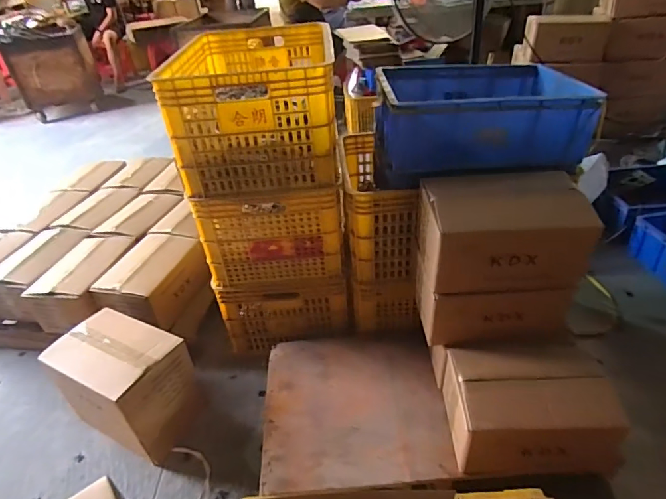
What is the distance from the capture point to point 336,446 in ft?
3.467

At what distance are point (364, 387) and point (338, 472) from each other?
22.8cm

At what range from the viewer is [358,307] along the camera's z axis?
1338 millimetres

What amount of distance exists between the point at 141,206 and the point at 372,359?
111.4 centimetres

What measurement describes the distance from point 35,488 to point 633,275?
81.52 inches

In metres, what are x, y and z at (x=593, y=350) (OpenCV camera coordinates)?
(0.849, 0.329, 1.448)

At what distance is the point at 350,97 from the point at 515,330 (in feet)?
6.692

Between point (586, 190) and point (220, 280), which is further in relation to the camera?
point (586, 190)

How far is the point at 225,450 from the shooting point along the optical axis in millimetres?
1216

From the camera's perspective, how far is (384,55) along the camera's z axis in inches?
96.28

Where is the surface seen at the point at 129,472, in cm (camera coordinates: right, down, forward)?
(-54.1, 59.1, 117.9)

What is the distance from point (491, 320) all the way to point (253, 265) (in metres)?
0.655

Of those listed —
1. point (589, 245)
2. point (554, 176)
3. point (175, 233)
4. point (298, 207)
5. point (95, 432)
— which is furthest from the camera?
point (175, 233)

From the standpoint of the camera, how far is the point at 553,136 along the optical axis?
0.992 meters

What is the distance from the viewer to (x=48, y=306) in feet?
4.638

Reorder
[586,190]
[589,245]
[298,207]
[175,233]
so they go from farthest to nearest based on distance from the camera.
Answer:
[586,190], [175,233], [298,207], [589,245]

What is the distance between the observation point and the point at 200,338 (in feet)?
4.872

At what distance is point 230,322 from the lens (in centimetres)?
141.0

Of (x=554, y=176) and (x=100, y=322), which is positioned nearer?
(x=554, y=176)

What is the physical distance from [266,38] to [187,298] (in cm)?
90.4

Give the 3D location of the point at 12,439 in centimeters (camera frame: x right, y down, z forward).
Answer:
(-97.1, 57.6, 134.5)

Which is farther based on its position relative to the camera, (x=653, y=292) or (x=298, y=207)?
(x=653, y=292)

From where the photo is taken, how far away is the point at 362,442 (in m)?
1.061
